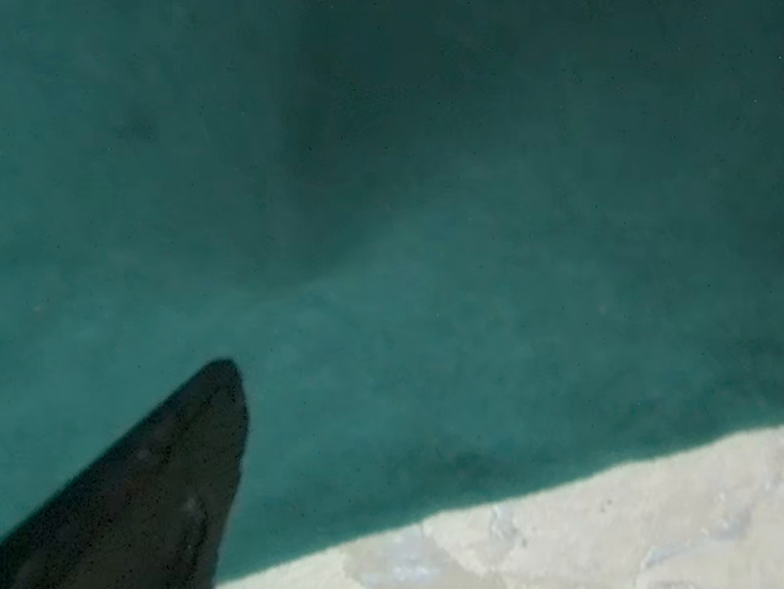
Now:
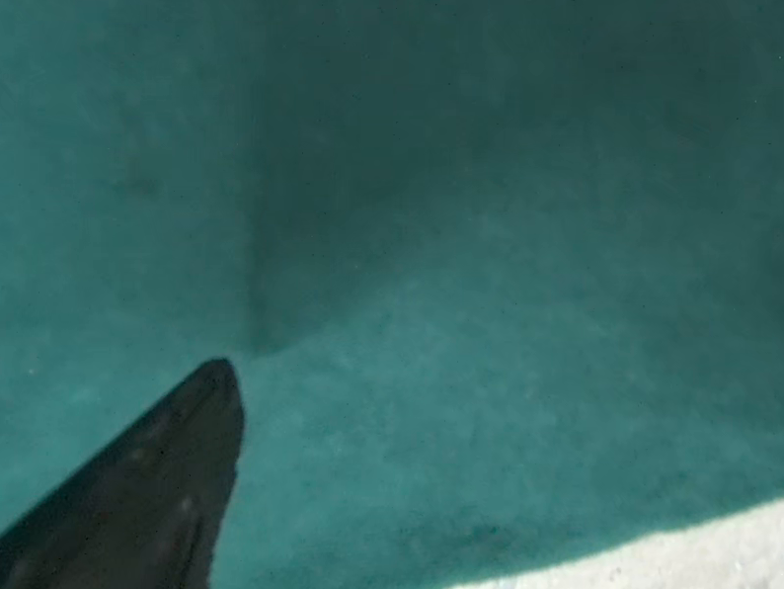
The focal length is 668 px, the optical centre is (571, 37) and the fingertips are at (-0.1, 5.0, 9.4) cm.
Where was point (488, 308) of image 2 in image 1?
[468, 246]
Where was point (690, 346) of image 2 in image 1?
[658, 282]
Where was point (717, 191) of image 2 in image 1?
[679, 133]
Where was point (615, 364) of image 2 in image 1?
[587, 297]
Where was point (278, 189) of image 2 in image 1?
[275, 131]
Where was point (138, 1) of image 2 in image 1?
out of view
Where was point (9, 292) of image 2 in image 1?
[17, 231]
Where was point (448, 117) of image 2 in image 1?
[431, 60]
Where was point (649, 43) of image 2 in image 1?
out of view
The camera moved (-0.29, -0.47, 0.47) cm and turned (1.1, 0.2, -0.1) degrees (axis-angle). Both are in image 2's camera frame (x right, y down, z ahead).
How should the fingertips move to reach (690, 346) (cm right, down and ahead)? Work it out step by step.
Same point in image 1: (658, 282)
Lens distortion: small
Corrected for the turn = (658, 282) rotated by (-1.1, -0.2, 0.1) degrees = (656, 297)
Parallax in y = 297 - 346 = -49 px
Pixels from centre = 297 - 37 = 260 px
Depth = (focal length * move down - pixels from centre * move ahead) / parallax = (668 * (-0.47) - 260 * 0.47) / (-49) = (-313.96 - 122.2) / (-49) = -436.16 / (-49) = 8.9 cm
Right of the camera: about 1.6 cm
Down from the camera: about 3.9 cm
Offset = (right, down, depth) - fingertips = (1.6, 3.9, 8.9) - (-0.1, 5.0, 9.4) = (1.7, -1.1, -0.5) cm
Between the fingers? maybe
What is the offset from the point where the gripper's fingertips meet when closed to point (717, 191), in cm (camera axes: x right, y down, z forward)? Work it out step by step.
Same point in image 1: (679, 133)
Lens distortion: small, but non-square pixels can throw off triangulation
Depth by eye: about 8.8 cm
Right of the camera = (x - centre x) * depth / focal length = (717 - 571) * 8.8 / 668 = 1.9 cm
Down from the camera = (y - centre y) * depth / focal length = (191 - 37) * 8.8 / 668 = 2.0 cm
Offset = (right, down, depth) - fingertips = (1.9, 2.0, 8.8) - (-0.1, 5.0, 9.4) = (2.0, -3.0, -0.6) cm
Between the fingers? no
